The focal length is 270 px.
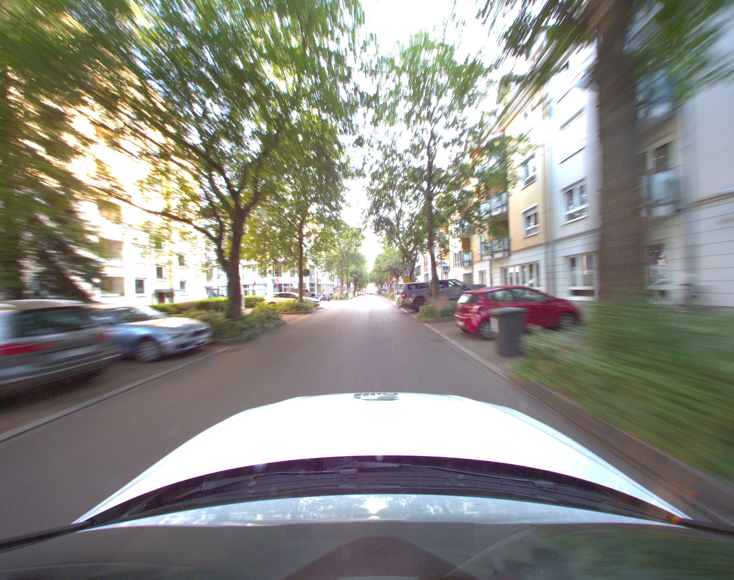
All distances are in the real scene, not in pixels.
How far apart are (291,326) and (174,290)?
2010cm

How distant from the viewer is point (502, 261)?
18.7 m

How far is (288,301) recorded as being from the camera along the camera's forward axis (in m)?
22.4

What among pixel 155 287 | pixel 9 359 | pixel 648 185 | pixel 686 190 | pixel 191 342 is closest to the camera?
pixel 648 185

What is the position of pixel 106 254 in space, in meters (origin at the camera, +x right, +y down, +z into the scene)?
(-11.90, -1.50, 12.28)

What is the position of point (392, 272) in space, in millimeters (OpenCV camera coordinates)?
(2633, -2041, 36526)

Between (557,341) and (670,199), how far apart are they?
765cm

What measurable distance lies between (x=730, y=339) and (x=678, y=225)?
7735mm

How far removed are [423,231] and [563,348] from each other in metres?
12.2

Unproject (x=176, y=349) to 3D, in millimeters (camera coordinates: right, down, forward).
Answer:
(-4804, 1484, 6741)

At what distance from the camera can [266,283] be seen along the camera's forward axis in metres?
45.7

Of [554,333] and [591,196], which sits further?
[554,333]

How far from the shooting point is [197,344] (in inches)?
287

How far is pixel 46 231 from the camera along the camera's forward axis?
1058 centimetres

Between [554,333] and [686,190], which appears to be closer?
[554,333]

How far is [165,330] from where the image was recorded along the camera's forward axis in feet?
22.0

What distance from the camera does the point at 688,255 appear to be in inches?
299

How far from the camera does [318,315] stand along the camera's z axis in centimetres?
1778

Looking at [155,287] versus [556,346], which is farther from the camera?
[155,287]

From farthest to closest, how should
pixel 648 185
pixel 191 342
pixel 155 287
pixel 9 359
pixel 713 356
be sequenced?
1. pixel 155 287
2. pixel 191 342
3. pixel 9 359
4. pixel 648 185
5. pixel 713 356

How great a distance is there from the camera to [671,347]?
2848mm

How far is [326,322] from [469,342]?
763 cm

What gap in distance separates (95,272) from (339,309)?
1400 cm
